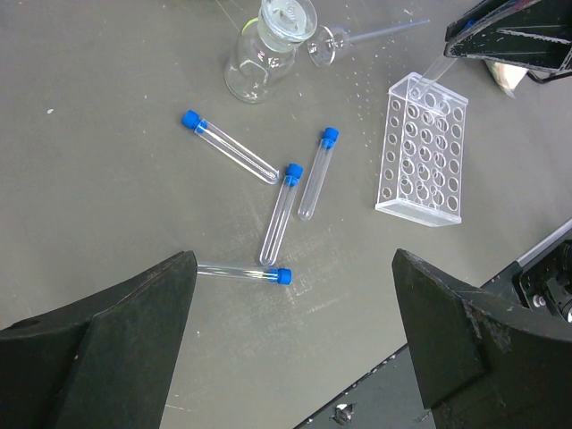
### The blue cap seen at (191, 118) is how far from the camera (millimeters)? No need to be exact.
263 mm

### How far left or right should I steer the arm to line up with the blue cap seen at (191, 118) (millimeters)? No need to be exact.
Left by 77 mm

